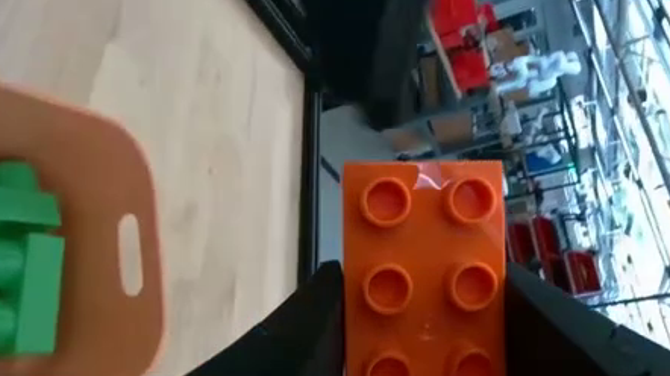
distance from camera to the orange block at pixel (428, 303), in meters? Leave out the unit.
0.088

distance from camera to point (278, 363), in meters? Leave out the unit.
0.062

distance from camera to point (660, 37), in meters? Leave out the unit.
4.234

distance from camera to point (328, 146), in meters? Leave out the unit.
2.906

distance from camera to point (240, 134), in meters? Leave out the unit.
0.538

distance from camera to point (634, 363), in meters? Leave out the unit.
0.058

